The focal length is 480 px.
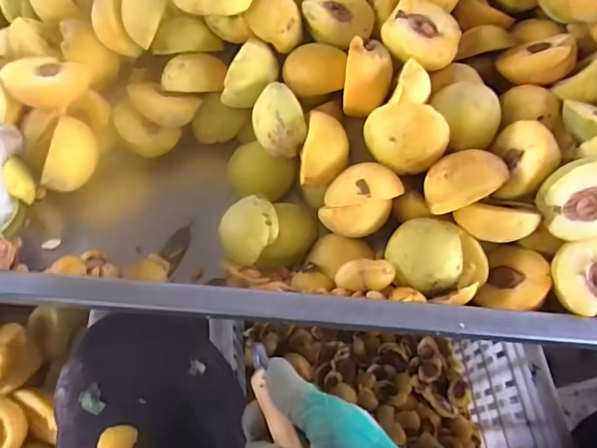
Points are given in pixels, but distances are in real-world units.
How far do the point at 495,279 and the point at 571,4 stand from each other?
0.250 m

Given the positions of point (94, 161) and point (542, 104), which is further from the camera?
point (94, 161)

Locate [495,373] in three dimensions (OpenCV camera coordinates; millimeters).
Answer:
(252, 191, 608)

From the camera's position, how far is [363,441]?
280 millimetres

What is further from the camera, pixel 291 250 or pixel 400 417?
pixel 400 417

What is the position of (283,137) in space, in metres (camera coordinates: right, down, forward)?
(-0.014, -0.076, 0.418)

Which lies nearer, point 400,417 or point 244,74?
point 244,74

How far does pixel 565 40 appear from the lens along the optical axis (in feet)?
1.374

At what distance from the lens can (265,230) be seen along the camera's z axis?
1.309 ft

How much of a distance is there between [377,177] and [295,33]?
0.162m

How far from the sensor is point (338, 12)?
0.450m

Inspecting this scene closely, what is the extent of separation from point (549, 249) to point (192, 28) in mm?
369

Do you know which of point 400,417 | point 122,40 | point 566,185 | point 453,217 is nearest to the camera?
point 566,185

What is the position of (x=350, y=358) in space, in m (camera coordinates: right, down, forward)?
(0.078, 0.205, 0.727)

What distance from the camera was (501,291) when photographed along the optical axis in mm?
383

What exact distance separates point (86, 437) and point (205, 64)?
1.077 feet

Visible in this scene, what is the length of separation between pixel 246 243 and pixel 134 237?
0.172m

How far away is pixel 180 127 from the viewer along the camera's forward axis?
1.549 ft

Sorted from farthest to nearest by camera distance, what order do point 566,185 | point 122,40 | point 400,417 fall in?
point 400,417 → point 122,40 → point 566,185

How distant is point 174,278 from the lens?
16.59 inches

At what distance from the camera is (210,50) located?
445 mm

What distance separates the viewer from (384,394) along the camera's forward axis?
699mm

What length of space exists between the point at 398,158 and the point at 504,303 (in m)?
0.142
